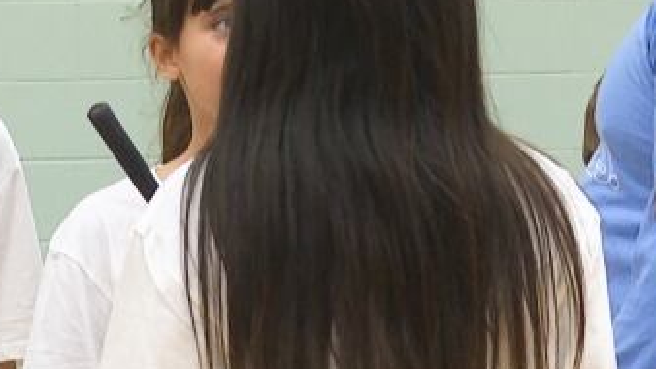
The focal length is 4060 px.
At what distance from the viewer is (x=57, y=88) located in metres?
9.58

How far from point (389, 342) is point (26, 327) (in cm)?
253

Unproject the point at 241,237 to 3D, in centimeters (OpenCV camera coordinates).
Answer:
(-8, 5, 376)

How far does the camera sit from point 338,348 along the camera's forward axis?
379 centimetres

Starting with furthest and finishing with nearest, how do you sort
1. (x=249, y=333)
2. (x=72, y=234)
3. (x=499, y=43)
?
1. (x=499, y=43)
2. (x=72, y=234)
3. (x=249, y=333)

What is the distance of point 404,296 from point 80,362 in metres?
1.57

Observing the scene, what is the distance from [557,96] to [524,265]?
248 inches

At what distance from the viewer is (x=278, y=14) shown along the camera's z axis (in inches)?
152

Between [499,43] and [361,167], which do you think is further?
[499,43]

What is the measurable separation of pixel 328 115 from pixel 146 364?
0.95 feet

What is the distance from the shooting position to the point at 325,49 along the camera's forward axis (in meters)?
3.87

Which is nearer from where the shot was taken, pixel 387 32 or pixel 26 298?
pixel 387 32

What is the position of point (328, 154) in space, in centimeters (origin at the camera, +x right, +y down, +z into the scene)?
(0, -3, 380)

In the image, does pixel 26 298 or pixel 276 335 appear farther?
pixel 26 298

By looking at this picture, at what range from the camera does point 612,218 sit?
5.47 meters

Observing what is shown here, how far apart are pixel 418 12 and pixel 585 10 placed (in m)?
6.26

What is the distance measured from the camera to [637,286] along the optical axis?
5.10 meters

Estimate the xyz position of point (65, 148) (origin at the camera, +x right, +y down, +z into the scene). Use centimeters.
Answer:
(-62, -8, 961)

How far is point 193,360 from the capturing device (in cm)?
380

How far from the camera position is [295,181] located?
3778 millimetres

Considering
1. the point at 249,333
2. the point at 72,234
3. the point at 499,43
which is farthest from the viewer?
the point at 499,43

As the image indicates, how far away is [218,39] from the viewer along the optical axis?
5.86m

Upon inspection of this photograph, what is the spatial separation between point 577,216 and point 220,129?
36 cm
